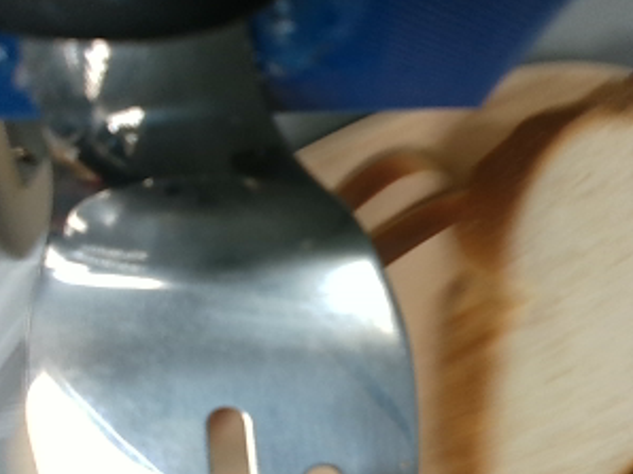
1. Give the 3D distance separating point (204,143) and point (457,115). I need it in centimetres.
Approx. 9.4 centimetres.
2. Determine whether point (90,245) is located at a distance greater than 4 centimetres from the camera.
Yep.
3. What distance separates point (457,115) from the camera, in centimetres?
Approx. 16.0 centimetres.
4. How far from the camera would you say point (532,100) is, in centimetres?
Approx. 16.3 centimetres.
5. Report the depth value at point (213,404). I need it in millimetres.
Approx. 83 millimetres.
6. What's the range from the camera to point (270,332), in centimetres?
Approx. 8.4 centimetres.
